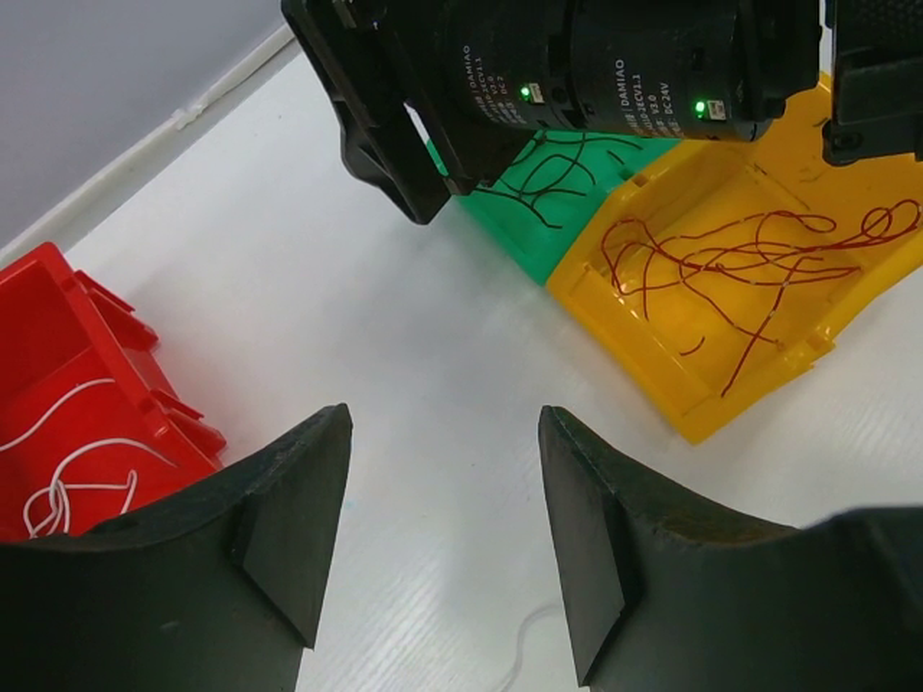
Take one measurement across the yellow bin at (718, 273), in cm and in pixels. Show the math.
Actual size ≈ 12.0 cm
Edges: (667, 155), (834, 335)
Size in the image = √((834 − 667)² + (335 − 155)²) = 246 px
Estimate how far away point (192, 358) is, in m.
0.361
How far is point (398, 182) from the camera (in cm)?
23.1
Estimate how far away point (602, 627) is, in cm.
8.6
